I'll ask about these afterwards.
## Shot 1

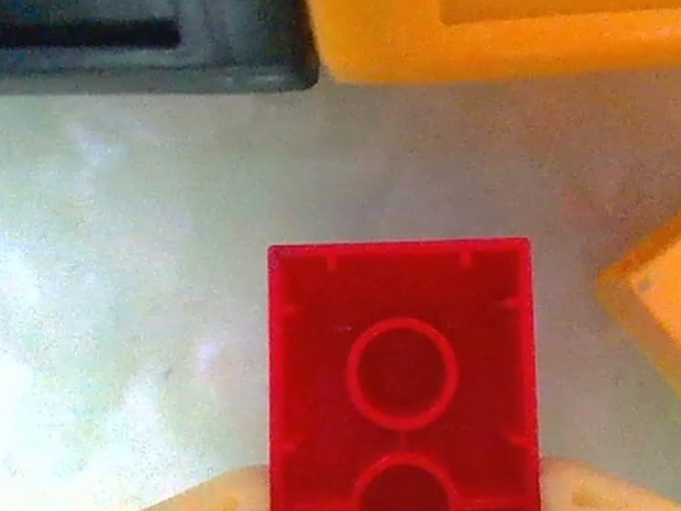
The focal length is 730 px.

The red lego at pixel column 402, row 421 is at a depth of 8.3 cm.
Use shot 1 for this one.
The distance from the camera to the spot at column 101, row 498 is 12.6 cm.
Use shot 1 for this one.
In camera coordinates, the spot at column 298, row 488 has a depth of 8.6 cm.
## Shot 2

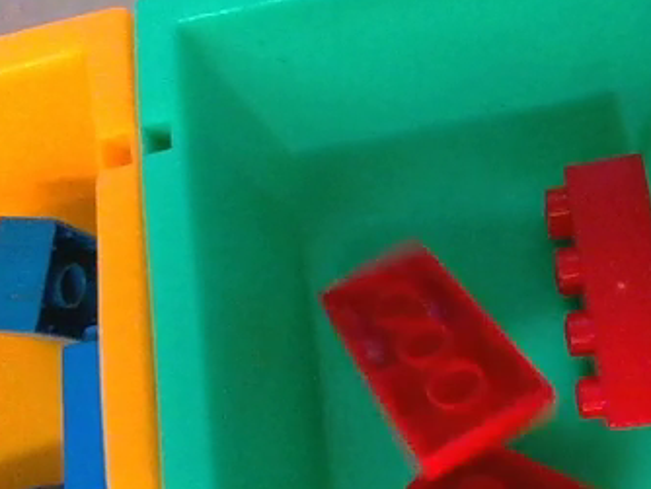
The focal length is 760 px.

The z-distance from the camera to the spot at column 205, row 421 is 14.4 cm.
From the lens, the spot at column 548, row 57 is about 18.5 cm away.
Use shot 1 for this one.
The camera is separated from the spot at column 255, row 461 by 12.1 cm.
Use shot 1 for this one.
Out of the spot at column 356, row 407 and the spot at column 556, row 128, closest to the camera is the spot at column 356, row 407.
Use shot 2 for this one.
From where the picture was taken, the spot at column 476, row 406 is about 15.2 cm away.
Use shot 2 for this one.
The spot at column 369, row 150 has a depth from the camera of 22.9 cm.
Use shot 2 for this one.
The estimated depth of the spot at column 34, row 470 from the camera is 23.6 cm.
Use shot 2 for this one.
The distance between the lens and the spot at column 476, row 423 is 15.0 cm.
